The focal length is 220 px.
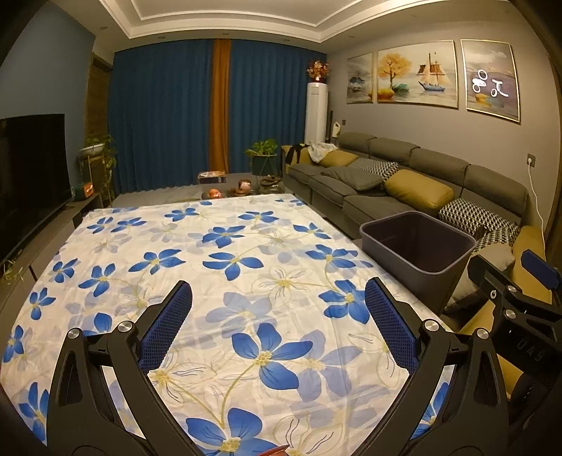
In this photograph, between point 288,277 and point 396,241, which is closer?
point 288,277

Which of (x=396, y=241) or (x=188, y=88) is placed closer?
(x=396, y=241)

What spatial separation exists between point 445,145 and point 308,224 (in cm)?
198.8

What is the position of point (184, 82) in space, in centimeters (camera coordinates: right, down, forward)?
(-141.2, -211.0, 247.3)

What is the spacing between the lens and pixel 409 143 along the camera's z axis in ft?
6.13

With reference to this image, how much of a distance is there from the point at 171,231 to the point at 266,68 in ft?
11.20

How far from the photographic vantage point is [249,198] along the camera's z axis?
28.96 inches

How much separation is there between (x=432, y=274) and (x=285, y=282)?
0.25 meters

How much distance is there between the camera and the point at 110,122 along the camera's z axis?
2.25 meters

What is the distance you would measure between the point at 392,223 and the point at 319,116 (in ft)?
10.28

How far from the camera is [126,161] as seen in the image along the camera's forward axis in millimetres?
2617

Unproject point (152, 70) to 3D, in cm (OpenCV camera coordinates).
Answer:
(-190.5, -231.1, 218.1)

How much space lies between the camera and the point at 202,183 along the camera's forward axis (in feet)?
5.85

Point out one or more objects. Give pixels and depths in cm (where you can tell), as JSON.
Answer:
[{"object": "TV", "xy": [31, 175]}, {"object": "grey sofa", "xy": [436, 165], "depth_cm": 150.1}, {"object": "dark grey trash bin", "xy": [421, 259], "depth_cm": 49.8}, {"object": "flowered tablecloth", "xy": [210, 253], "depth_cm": 42.5}]

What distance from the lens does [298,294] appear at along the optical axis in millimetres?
329

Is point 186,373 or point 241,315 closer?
point 186,373

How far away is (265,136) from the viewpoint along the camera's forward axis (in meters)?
3.29

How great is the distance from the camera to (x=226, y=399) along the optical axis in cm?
16.5
